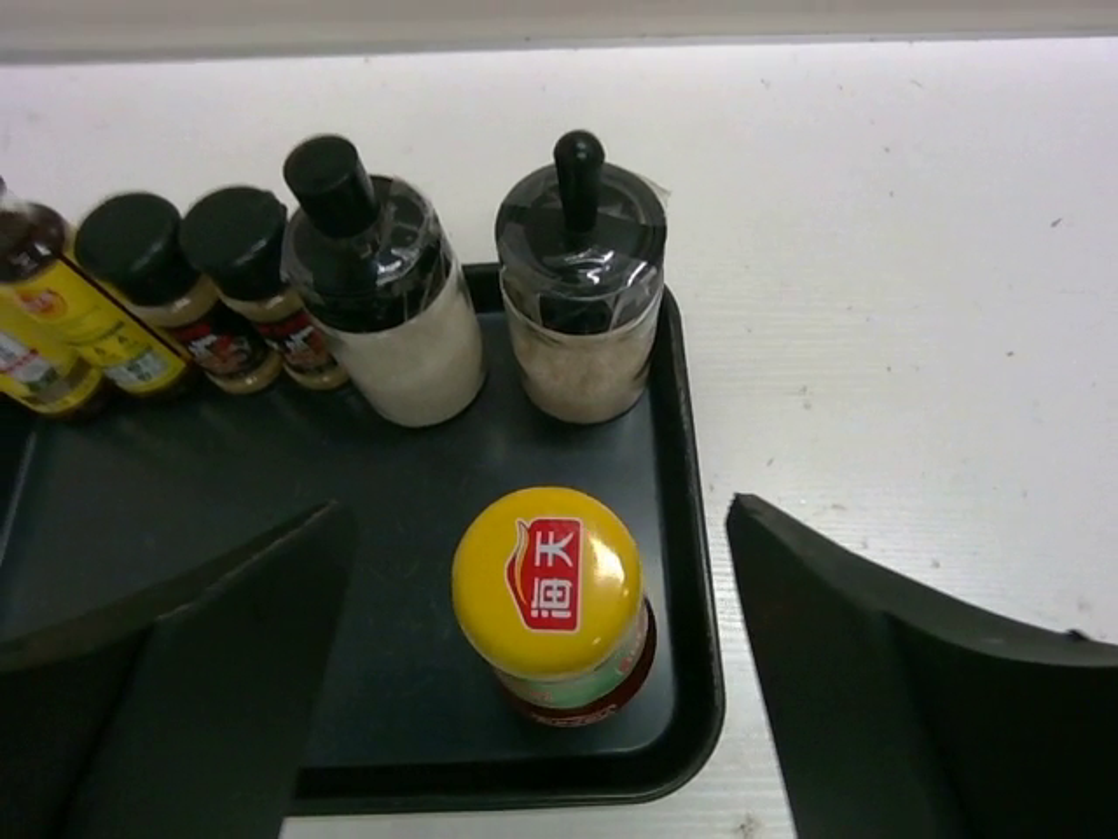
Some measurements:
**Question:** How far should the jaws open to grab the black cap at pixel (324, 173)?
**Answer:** Approximately 2.3 centimeters.

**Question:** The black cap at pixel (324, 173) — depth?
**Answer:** Approximately 21.4 centimeters.

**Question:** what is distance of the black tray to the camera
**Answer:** Approximately 32.7 centimeters.

